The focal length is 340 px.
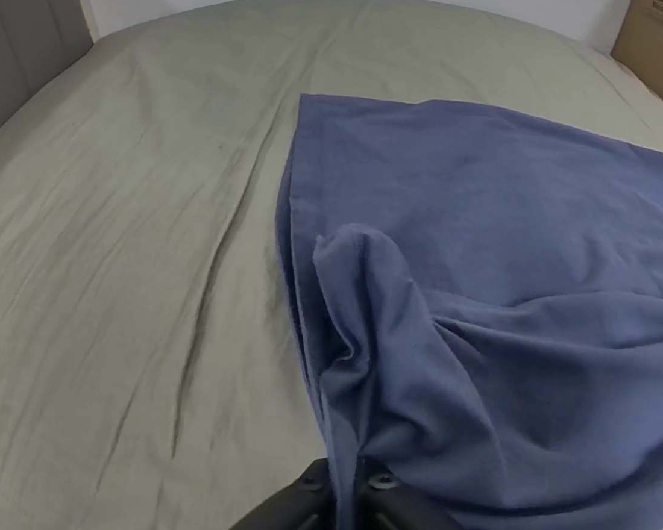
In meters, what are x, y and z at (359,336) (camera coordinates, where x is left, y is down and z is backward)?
(-0.011, 0.029, -0.137)

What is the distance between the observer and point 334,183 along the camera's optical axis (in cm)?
22.0

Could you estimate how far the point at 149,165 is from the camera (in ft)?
0.799

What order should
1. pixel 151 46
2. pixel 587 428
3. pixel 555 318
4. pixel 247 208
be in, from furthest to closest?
pixel 151 46, pixel 247 208, pixel 555 318, pixel 587 428

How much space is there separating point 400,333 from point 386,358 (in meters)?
0.011

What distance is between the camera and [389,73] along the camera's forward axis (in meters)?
0.334

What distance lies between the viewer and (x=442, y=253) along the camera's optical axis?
0.605ft

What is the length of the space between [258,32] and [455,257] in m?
0.488

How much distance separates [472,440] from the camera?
117mm

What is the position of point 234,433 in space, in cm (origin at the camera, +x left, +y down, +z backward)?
(4.2, 7.0, -12.9)

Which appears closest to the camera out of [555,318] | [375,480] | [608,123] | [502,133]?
[375,480]

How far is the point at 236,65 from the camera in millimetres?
362

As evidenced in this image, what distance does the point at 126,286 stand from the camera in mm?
176

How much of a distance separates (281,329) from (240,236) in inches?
2.57

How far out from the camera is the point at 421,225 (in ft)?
0.647

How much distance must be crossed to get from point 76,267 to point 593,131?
0.500m

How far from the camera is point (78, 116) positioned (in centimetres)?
33.5

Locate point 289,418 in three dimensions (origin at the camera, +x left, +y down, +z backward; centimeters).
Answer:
(1.8, 6.4, -13.4)

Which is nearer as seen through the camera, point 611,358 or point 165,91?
point 611,358

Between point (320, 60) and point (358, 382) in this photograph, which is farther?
point (320, 60)

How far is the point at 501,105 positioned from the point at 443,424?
32.3cm

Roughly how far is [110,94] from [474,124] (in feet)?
1.411

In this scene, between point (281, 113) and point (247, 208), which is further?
point (281, 113)
